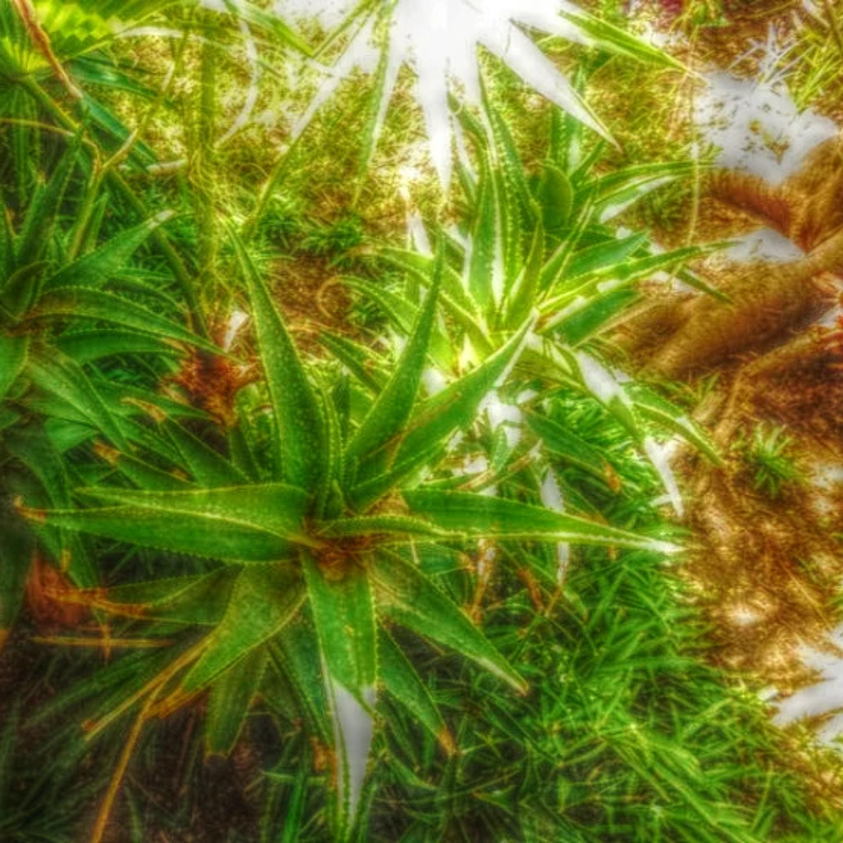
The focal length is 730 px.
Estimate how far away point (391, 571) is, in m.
0.697
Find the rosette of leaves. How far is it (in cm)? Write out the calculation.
Location: (308, 548)
Edges: (93, 726), (522, 343)
Size in the image = √((522 − 93)² + (726 − 343)²) = 575 px
Real size ≈ 54.6 cm
Distance = focal length × real size / size in the image = 730 × 54.6 / 575 = 69.3 cm
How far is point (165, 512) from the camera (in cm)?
57.6
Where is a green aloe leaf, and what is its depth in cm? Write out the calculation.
Location: (195, 519)
Edges: (25, 513), (302, 525)
Size in the image = √((302 − 25)² + (525 − 513)²) = 277 px
Real size ≈ 22.9 cm
Distance = focal length × real size / size in the image = 730 × 22.9 / 277 = 60.4 cm
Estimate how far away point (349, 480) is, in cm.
71.9
